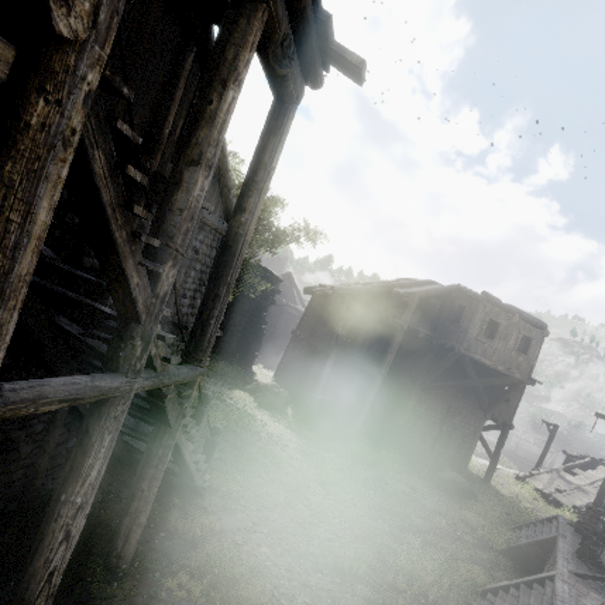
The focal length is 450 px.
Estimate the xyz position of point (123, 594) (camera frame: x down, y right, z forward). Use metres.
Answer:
(4.69, -2.84, 7.17)

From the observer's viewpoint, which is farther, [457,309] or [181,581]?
[457,309]

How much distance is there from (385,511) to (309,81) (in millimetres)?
13378

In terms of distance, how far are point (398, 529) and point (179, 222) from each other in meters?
12.5

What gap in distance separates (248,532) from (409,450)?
14.6 meters

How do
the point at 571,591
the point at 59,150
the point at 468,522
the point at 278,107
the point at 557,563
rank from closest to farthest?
the point at 59,150
the point at 278,107
the point at 571,591
the point at 557,563
the point at 468,522

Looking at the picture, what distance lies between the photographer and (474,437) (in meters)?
24.2

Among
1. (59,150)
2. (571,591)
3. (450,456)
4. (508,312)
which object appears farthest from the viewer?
(450,456)

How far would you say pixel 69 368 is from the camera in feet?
26.8

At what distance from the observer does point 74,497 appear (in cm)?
553

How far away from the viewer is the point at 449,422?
2363 cm

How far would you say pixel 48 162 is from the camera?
11.3ft

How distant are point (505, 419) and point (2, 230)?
27.0 meters

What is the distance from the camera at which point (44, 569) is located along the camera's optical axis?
545 centimetres

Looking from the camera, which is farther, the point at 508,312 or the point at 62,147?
the point at 508,312

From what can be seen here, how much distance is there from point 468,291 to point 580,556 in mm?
12918

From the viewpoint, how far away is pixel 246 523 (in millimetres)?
10887

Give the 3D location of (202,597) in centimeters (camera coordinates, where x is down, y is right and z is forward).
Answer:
(529, -177, 785)

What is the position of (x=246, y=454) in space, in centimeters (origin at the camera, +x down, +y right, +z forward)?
(507, -180, 1475)

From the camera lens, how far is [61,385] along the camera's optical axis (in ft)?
14.8

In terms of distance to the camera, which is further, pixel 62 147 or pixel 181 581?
pixel 181 581

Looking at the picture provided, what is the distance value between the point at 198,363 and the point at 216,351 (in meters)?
23.4

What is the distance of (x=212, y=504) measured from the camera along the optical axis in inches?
444
